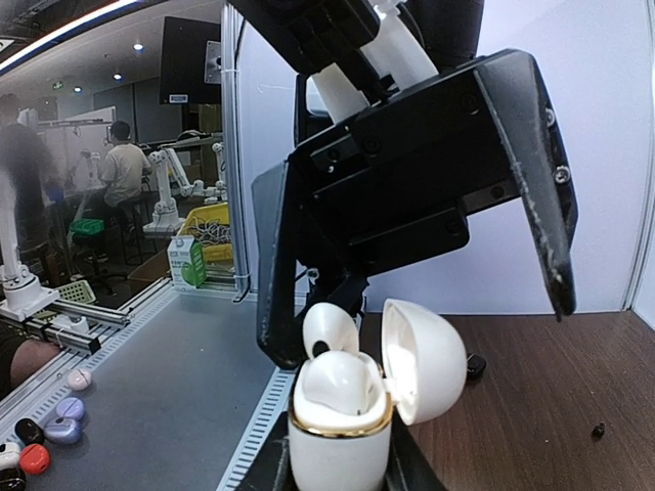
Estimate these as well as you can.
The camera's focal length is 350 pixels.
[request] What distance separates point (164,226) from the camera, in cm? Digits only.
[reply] 127.1
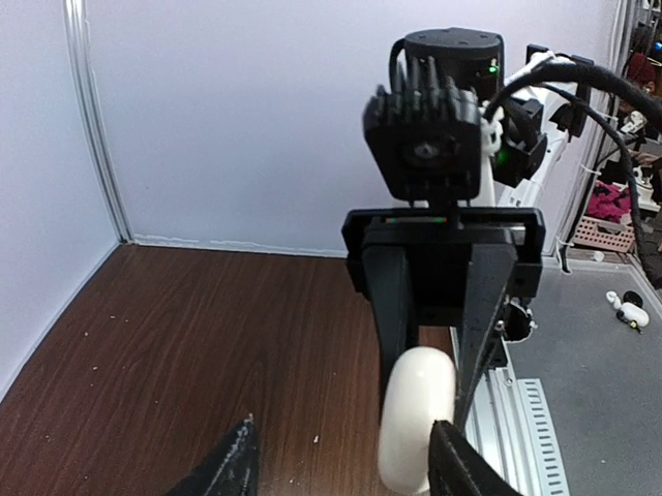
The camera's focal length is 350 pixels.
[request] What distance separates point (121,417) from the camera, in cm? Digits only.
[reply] 37.3
